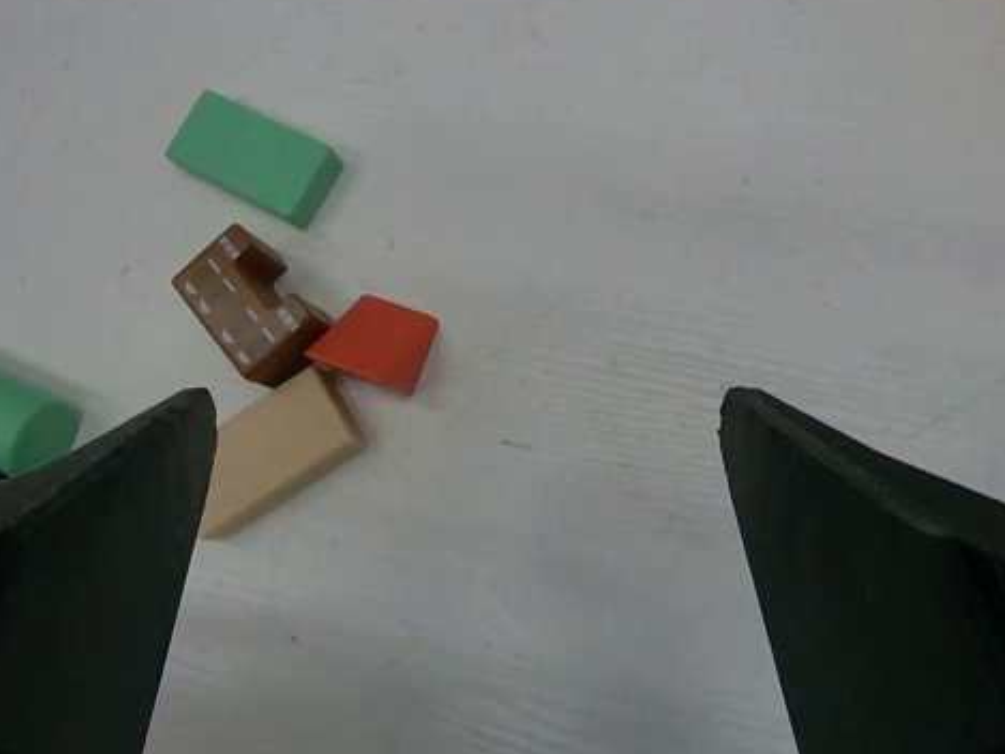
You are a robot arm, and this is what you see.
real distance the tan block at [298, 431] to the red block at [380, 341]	3.8 cm
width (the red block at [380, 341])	3.2 cm
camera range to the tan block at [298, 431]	26.6 cm
